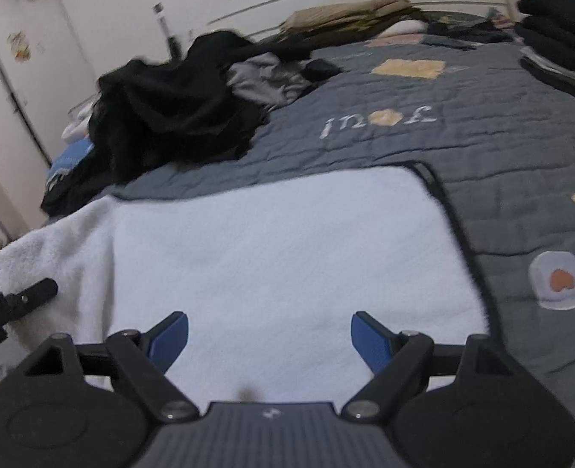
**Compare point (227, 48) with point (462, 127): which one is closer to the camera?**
Point (462, 127) is the nearer one.

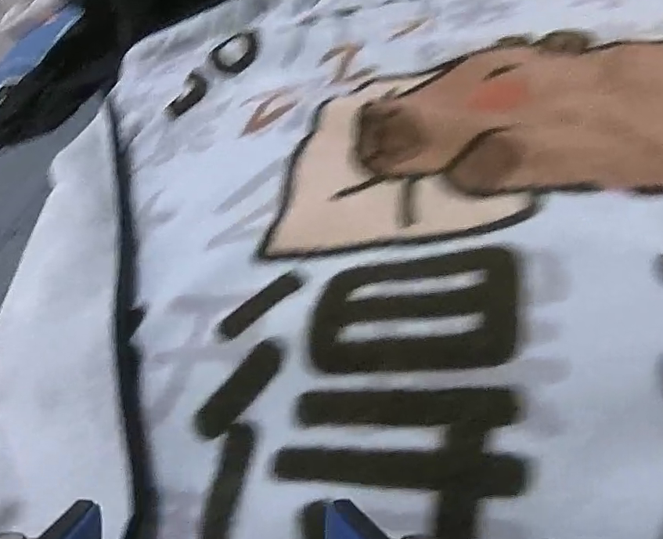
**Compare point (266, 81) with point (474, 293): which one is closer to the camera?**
Point (474, 293) is the nearer one.

